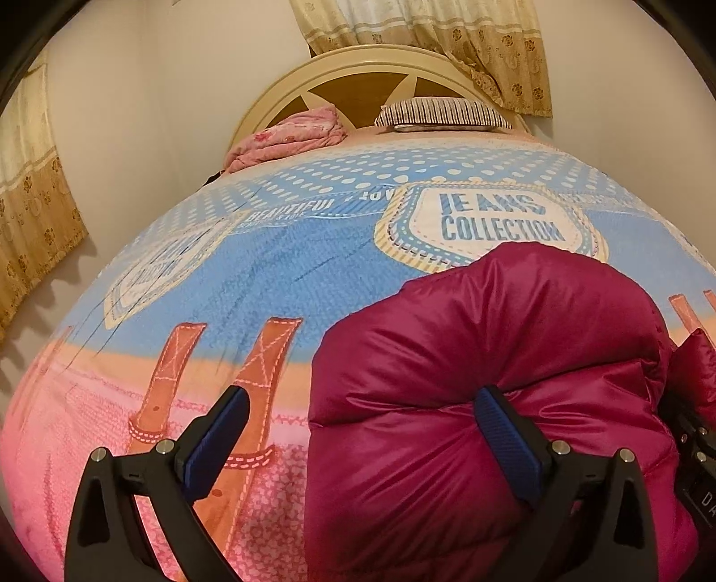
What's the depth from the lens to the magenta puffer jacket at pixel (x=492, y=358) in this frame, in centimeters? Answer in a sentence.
The z-distance from the camera to the magenta puffer jacket at pixel (x=492, y=358) is 9.9 centimeters.
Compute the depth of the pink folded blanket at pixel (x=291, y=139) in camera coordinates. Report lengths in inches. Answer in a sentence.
The pink folded blanket at pixel (x=291, y=139) lies at roughly 40.2 inches from the camera.
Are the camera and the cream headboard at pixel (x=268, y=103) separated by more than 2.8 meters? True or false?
False
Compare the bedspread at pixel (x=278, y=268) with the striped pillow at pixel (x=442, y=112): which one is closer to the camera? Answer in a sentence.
Comparing the bedspread at pixel (x=278, y=268) with the striped pillow at pixel (x=442, y=112), the nearer to the camera is the bedspread.
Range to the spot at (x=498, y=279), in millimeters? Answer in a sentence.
The spot at (x=498, y=279) lies at roughly 100 millimeters from the camera.
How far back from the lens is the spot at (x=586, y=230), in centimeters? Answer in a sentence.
The spot at (x=586, y=230) has a depth from the camera of 27.4 centimeters.
